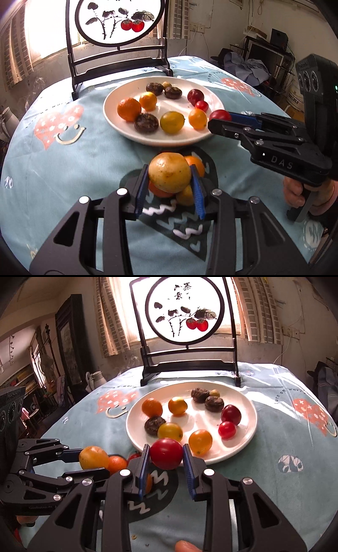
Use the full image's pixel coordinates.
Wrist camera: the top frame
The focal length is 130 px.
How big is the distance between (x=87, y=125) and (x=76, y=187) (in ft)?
0.460

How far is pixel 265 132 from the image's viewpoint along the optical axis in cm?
9.6

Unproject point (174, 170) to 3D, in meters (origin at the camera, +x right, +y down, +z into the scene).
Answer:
(0.004, 0.027, 0.095)

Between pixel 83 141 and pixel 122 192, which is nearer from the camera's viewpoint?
pixel 122 192

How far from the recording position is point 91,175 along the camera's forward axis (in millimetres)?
164

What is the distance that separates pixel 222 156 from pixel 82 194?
8.98 inches

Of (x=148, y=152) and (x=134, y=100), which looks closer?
(x=148, y=152)

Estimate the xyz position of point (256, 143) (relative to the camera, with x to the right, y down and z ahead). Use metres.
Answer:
(0.068, 0.007, 0.085)

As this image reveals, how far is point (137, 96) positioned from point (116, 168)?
0.202 meters

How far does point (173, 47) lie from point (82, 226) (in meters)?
1.229

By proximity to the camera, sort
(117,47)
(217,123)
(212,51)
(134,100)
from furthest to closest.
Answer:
(212,51) > (117,47) > (134,100) > (217,123)

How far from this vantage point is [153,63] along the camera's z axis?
1.459 feet

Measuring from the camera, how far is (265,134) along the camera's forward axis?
9.2cm

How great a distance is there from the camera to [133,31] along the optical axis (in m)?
0.319

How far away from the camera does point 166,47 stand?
0.400 metres

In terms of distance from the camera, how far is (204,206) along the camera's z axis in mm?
65

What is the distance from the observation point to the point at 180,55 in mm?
1029
